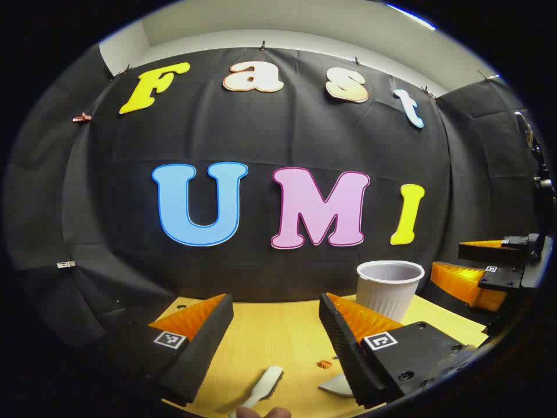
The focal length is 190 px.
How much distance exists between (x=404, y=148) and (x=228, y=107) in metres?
0.675

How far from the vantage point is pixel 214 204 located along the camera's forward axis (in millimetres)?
506

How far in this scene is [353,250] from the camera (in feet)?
1.984

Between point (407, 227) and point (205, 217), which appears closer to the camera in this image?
point (205, 217)

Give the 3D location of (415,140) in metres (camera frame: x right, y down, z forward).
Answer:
(0.594, -0.341, 0.591)

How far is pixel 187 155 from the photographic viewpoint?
1.548 ft

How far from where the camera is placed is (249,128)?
49.7cm

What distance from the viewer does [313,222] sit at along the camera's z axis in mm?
555

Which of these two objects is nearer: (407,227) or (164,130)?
(164,130)

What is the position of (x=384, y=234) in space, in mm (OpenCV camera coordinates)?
(401, 108, 610)

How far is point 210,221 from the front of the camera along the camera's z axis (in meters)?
0.510

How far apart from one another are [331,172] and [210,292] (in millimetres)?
621

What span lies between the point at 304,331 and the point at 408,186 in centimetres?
69.6

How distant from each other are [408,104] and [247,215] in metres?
0.947

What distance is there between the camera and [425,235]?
0.630 metres

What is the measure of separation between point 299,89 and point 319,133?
0.682 feet

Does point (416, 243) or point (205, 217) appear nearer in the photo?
point (205, 217)

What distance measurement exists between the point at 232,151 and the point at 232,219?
222 millimetres

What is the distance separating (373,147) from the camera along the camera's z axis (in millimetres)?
576

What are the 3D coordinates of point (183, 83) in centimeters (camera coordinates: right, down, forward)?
(-32.1, -49.5, 43.3)

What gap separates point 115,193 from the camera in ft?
1.447
